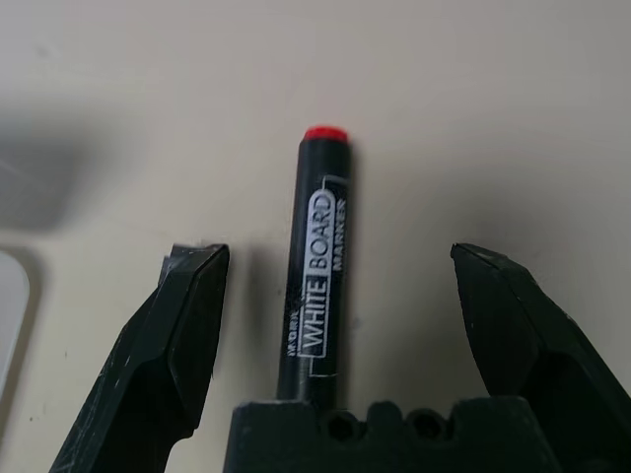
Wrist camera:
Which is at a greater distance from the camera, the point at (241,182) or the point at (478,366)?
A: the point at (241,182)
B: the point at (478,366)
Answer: A
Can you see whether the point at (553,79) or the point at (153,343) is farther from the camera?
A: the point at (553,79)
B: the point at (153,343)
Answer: A
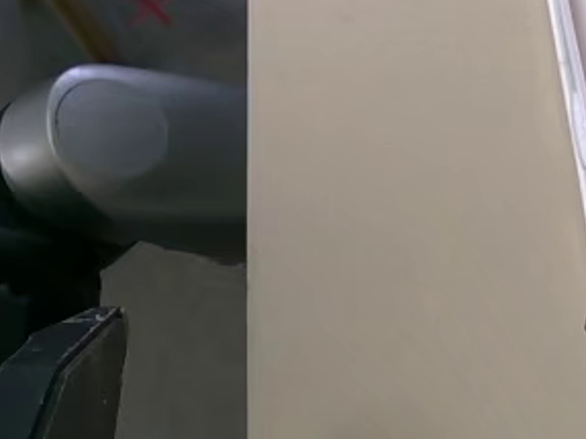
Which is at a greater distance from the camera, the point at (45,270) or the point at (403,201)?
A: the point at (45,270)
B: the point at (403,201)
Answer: A
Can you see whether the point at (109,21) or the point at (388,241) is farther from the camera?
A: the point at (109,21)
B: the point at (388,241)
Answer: A
